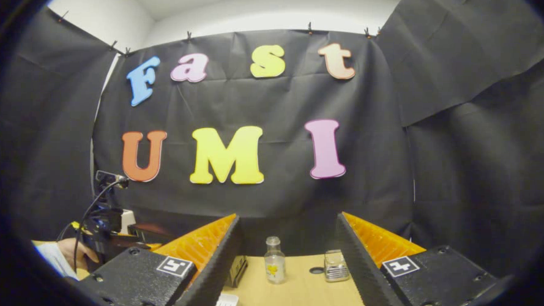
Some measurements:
- Estimate the camera's range to point column 420, row 120. Round it.
- About 68 cm.
- So how far away from us is point column 165, row 69 in this picture? Round it.
- About 102 cm.
- What distance is point column 159, row 49 from the camera at? Round it.
- About 106 cm.
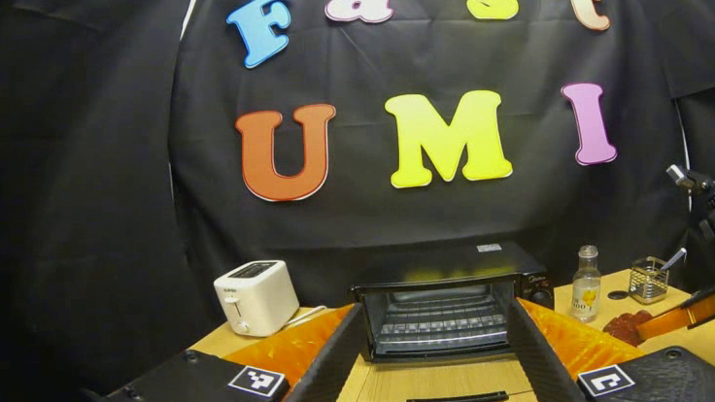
- Estimate the camera's range to point column 564, row 155. Round it.
- About 69 cm.
- So how far away from us is point column 341, row 211 in this picture? Round it.
- About 81 cm.
- What distance is point column 272, row 38 from the camera at? Round it.
- About 84 cm.
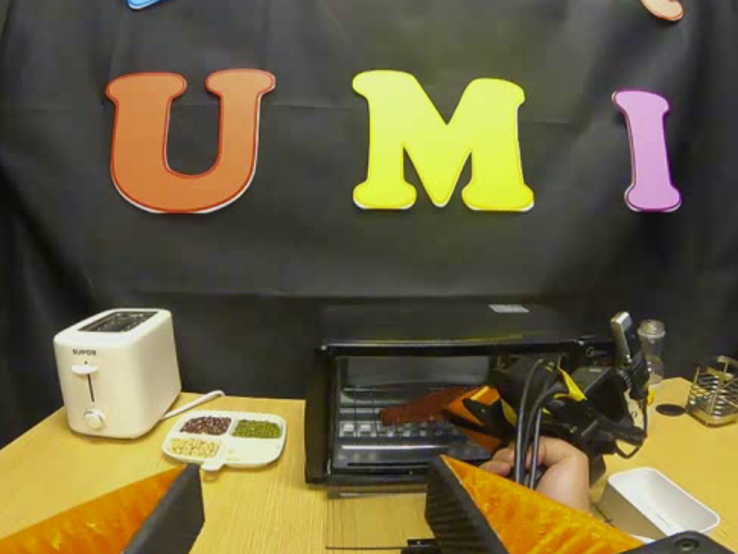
- Estimate the camera's range to point column 679, row 426. Round it.
- About 57 cm.
- So how far away from us is point column 5, row 353 in this picture? Round it.
- About 68 cm.
- What distance is point column 172, row 515 from the camera at? Round it.
- About 11 cm.
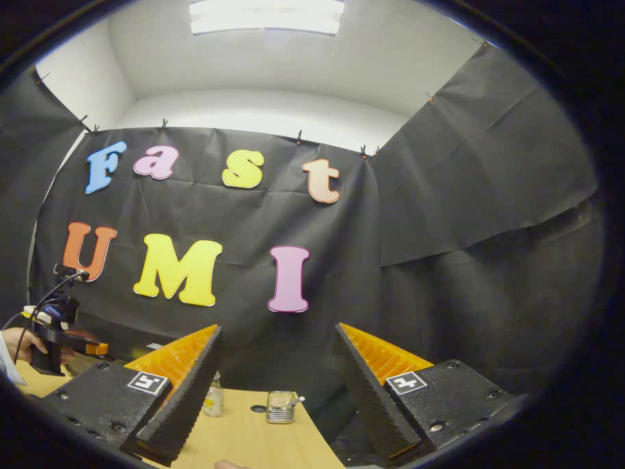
- Estimate the camera's range to point column 346, row 311. Round it.
- About 87 cm.
- So how far away from us is point column 268, row 320 in this picture? Round it.
- About 79 cm.
- What distance is point column 350, row 132 from the camera at? Round it.
- About 186 cm.
